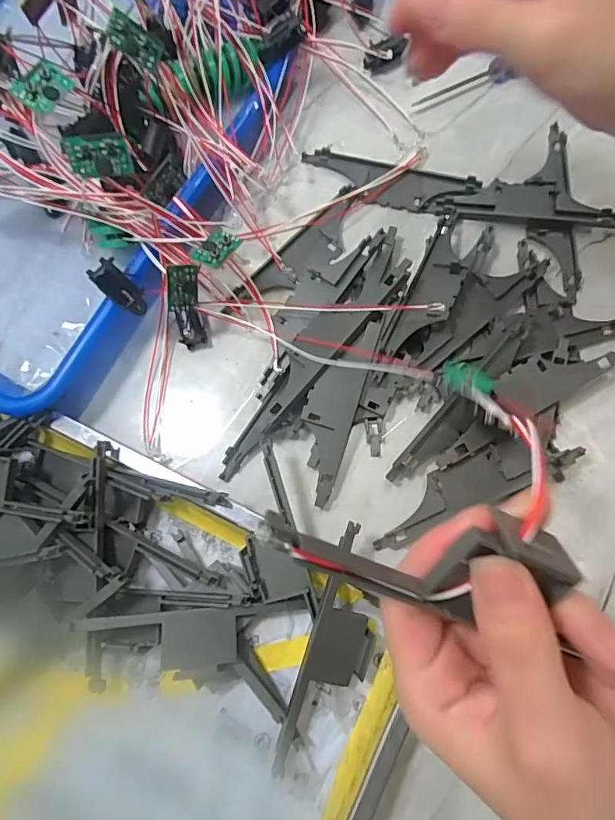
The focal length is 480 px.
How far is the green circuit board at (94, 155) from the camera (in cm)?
24.3
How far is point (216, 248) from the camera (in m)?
0.28
